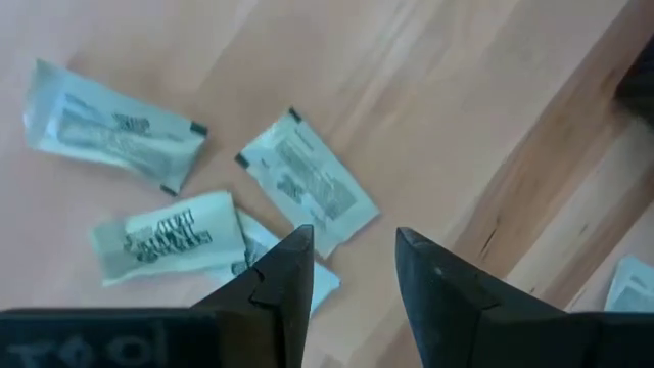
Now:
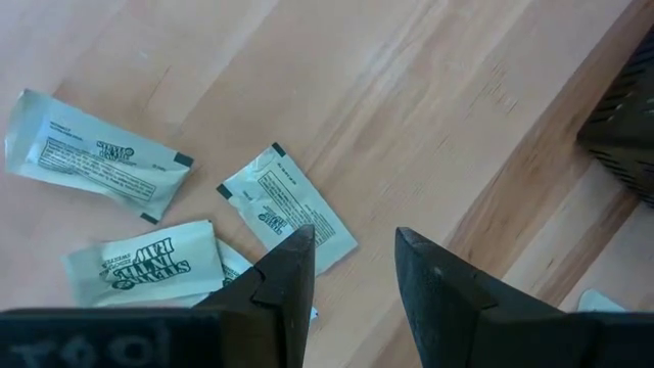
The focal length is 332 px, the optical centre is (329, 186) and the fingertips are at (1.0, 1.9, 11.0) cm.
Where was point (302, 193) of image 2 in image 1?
[320, 159]
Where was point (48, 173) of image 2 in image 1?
[68, 147]
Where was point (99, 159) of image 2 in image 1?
[116, 132]
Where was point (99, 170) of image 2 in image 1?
[117, 142]
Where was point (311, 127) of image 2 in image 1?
[326, 92]
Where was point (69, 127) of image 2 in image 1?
[85, 99]
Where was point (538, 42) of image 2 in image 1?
out of view
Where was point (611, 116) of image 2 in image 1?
out of view
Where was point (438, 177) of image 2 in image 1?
[462, 140]
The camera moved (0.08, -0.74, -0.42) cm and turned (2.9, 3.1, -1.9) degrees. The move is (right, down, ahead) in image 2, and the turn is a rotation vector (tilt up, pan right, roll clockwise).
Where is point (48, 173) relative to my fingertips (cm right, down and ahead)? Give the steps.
In image 1: (68, 147)
Lens distortion: small
Without the rotation = (68, 147) rotated by (-2.9, -3.1, 1.9) degrees = (40, 153)
Shift in y = 153 - 173 = -20 px
Pixels from centre = 153 - 186 = -33 px
Depth = (focal length × move down - pixels from centre × move ahead) / shift = (332 × (-0.74) - (-33) × (-0.42)) / (-20) = (-245.68 - 13.86) / (-20) = -259.54 / (-20) = 13.0 cm
Right of the camera = (x - centre x) × depth / focal length = (48 - 329) × 13.0 / 332 = -11.0 cm
Down from the camera = (y - centre y) × depth / focal length = (173 - 186) × 13.0 / 332 = -0.5 cm
Offset = (right, down, depth) - fingertips = (-11.0, -0.5, 13.0) - (1.0, 1.9, 11.0) = (-12.0, -2.4, 2.0) cm
Would the fingertips close on that exact spot? no
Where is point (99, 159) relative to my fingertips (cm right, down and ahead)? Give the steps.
In image 1: (116, 132)
Lens distortion: small
Without the rotation = (116, 132) rotated by (-2.9, -3.1, 1.9) degrees = (93, 140)
Shift in y = 140 - 159 = -19 px
Pixels from centre = 140 - 186 = -46 px
Depth = (focal length × move down - pixels from centre × move ahead) / shift = (332 × (-0.74) - (-46) × (-0.42)) / (-19) = (-245.68 - 19.32) / (-19) = -265 / (-19) = 13.9 cm
Right of the camera = (x - centre x) × depth / focal length = (99 - 329) × 13.9 / 332 = -9.6 cm
Down from the camera = (y - centre y) × depth / focal length = (159 - 186) × 13.9 / 332 = -1.1 cm
Offset = (right, down, depth) - fingertips = (-9.6, -1.1, 13.9) - (1.0, 1.9, 11.0) = (-10.6, -3.0, 2.9) cm
Would the fingertips close on that exact spot? no
